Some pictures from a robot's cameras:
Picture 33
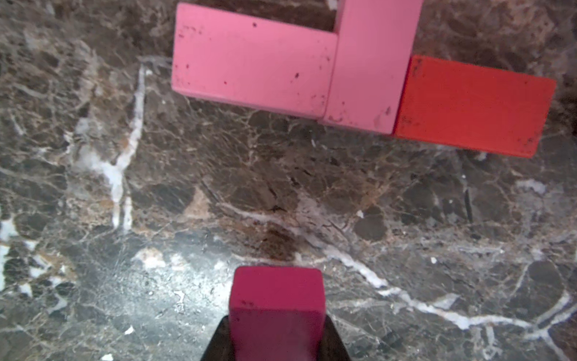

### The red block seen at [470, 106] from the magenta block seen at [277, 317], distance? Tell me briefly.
roughly 0.108 m

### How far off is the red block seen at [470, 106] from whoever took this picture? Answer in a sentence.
The depth is 0.106 m.

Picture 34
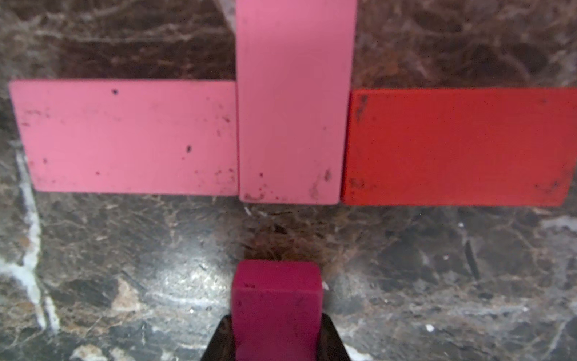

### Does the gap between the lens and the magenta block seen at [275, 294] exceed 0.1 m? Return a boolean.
false

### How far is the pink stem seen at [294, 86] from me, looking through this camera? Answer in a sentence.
It's 0.063 m away.

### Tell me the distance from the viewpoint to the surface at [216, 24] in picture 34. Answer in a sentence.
It's about 0.072 m away.

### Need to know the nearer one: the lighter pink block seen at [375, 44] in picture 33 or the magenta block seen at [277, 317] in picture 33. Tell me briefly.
The magenta block, by the look of it.

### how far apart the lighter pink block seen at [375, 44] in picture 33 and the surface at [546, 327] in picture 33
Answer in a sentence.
My estimate is 0.174 m.

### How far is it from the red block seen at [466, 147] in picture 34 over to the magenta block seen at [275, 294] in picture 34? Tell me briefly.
About 0.066 m.

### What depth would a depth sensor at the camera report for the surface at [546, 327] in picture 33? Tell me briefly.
Depth: 0.146 m.

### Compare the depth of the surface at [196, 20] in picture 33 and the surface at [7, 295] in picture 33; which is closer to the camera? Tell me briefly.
the surface at [196, 20] in picture 33

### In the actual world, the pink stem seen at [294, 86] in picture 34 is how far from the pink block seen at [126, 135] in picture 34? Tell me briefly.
Around 0.047 m, point to point.

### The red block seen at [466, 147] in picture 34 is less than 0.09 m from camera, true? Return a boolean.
true

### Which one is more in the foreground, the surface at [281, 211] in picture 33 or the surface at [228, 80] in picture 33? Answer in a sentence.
The surface at [228, 80] in picture 33 is closest.

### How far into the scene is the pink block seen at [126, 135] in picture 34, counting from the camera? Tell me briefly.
Close to 0.064 m.

